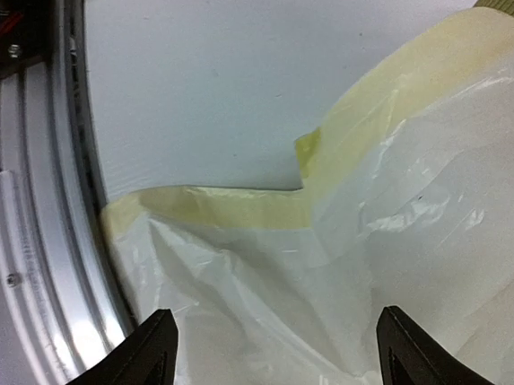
**How far forward along the approach axis does the trash bag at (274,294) sit relative to the gripper's fingertips? Measure in m.**
roughly 0.085m

**Determine the left-right offset of the trash bag from the fingertips. Measure in m.**
left: 0.002m

